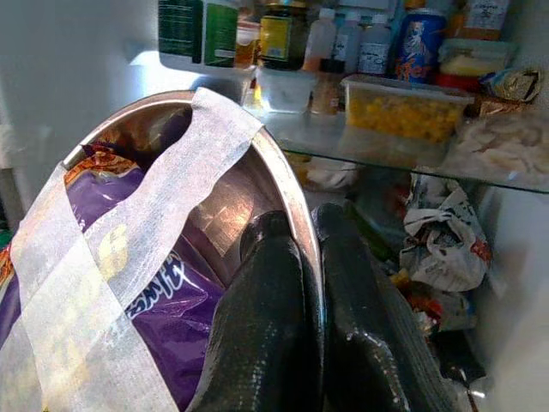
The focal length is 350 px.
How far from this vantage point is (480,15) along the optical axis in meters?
0.476

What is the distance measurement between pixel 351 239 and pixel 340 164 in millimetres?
476

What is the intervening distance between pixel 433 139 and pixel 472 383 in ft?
0.973

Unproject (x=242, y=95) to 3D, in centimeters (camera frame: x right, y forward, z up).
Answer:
(-4.3, 44.4, 13.6)

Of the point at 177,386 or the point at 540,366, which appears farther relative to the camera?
the point at 540,366

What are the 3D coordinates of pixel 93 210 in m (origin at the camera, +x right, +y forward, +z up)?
(-0.069, 0.130, -0.004)

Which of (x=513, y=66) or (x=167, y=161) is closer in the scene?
(x=167, y=161)

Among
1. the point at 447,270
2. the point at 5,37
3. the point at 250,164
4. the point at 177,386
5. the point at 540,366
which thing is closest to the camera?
the point at 177,386

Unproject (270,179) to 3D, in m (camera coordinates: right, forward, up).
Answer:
(-0.001, 0.101, 0.006)

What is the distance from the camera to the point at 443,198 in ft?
1.547

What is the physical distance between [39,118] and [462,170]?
1.315ft

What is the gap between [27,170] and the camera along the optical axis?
0.312 metres

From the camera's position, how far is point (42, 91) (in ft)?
1.006

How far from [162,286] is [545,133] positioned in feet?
1.276

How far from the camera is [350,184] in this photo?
0.568 m

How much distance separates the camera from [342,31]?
1.724ft

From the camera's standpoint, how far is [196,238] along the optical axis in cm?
11.6

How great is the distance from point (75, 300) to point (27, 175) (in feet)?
0.867

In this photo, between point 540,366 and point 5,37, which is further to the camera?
point 540,366

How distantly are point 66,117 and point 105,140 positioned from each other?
8.75 inches

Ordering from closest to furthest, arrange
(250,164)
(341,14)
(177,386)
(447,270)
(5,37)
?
(177,386)
(250,164)
(5,37)
(447,270)
(341,14)

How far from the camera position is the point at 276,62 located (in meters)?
0.482

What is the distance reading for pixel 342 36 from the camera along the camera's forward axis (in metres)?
0.525
